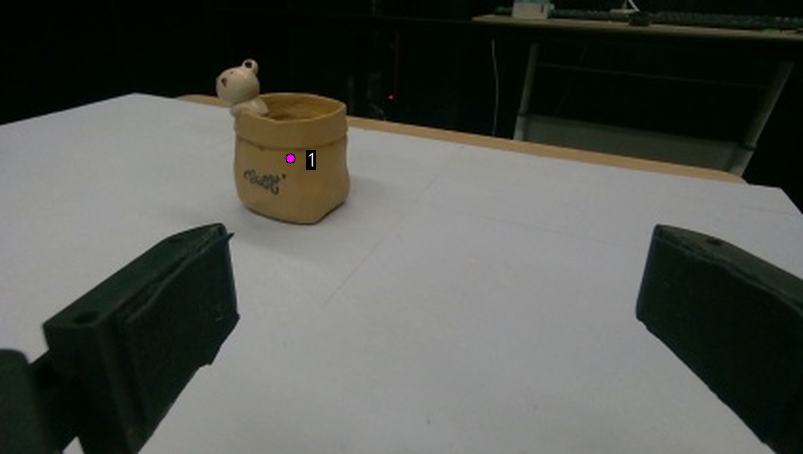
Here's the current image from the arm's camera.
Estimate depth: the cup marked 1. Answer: 270 mm.
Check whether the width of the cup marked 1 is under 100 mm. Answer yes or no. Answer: Yes.
